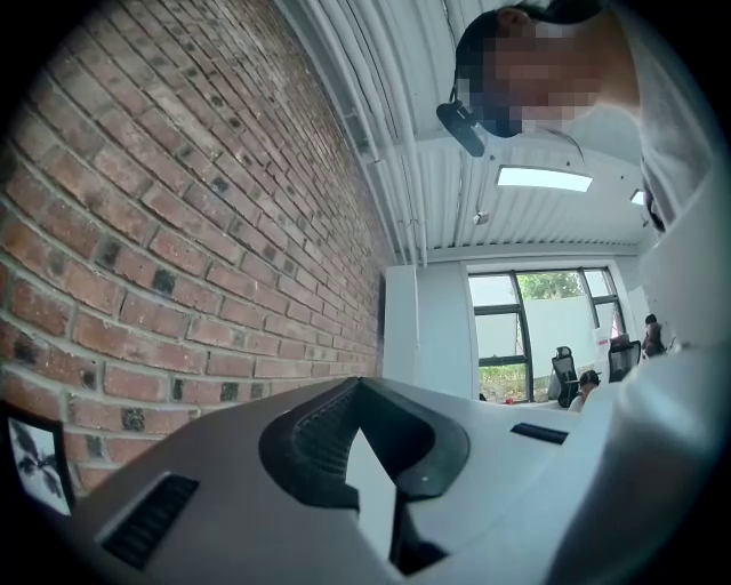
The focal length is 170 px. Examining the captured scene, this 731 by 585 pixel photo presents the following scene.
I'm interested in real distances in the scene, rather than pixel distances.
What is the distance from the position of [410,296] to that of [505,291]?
252.5cm

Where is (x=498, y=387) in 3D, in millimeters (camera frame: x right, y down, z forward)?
(2310, 1625, 2293)

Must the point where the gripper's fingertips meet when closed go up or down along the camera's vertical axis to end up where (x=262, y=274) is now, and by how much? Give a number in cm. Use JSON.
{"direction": "up", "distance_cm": 10.1}

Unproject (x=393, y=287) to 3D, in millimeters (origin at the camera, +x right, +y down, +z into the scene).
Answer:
(255, -53, 1474)

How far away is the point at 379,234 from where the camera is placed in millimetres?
1702

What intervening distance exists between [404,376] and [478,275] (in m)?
2.683

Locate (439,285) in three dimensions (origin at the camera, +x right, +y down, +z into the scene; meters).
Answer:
(1.214, -0.137, 2.646)

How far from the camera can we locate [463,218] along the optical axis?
6.844ft

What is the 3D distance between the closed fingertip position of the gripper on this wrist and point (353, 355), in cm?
85.5

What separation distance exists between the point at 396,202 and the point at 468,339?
82.03 inches

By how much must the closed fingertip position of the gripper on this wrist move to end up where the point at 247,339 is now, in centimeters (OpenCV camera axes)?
(-27.5, 5.3, 23.4)

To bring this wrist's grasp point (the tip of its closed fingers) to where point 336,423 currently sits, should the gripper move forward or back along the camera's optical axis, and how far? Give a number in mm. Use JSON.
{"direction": "back", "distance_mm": 25}

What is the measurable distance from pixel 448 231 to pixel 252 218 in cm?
267.1

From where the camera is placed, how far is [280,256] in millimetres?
457

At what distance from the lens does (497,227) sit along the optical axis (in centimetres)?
214.4

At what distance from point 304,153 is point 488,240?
2.998 meters

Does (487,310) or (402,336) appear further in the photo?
(487,310)

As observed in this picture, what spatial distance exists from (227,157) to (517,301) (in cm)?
370.5

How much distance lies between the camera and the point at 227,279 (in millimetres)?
307

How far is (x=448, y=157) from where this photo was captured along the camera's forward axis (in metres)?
1.356

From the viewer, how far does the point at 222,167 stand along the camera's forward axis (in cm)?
26.5

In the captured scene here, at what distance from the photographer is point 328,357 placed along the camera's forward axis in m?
0.671

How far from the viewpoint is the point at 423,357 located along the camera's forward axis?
2323mm

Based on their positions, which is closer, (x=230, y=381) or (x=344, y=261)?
(x=230, y=381)

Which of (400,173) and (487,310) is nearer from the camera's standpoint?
(400,173)

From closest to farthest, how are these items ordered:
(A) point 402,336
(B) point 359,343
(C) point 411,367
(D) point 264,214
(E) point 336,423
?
(E) point 336,423 → (D) point 264,214 → (B) point 359,343 → (C) point 411,367 → (A) point 402,336

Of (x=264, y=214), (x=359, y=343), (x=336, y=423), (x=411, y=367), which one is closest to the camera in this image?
(x=336, y=423)
